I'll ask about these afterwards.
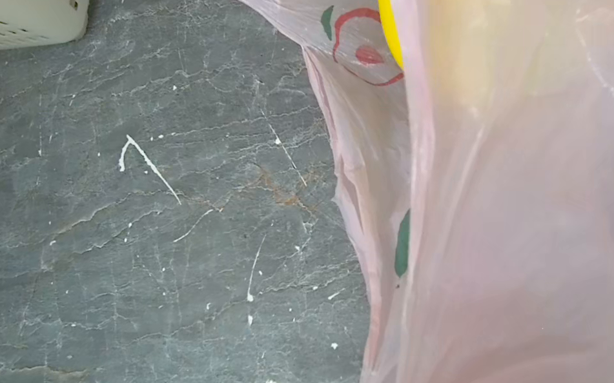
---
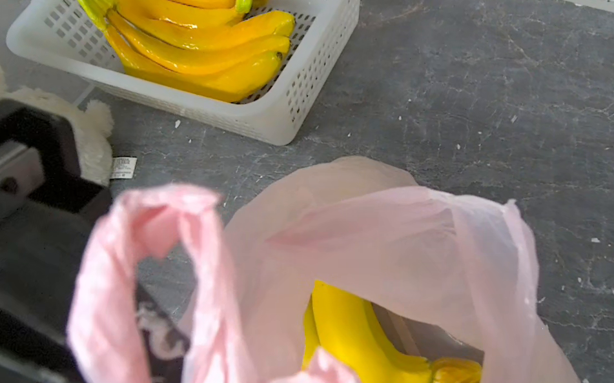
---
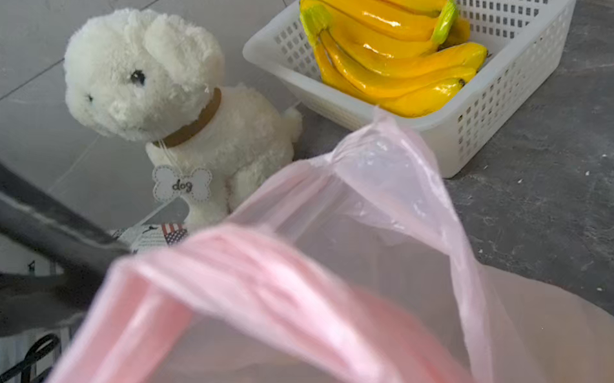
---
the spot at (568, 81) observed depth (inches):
16.4
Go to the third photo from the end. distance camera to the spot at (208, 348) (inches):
11.0
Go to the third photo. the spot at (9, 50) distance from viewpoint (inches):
22.2
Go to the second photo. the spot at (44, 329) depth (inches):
3.3
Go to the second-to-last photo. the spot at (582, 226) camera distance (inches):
13.5
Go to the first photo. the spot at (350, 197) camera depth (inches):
9.8
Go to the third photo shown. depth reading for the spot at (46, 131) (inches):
24.0
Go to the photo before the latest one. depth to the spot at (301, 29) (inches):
22.0
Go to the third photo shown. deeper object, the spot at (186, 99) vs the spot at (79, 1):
spot at (79, 1)
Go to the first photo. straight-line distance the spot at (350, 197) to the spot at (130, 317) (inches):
6.5
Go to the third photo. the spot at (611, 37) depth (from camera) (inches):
16.9
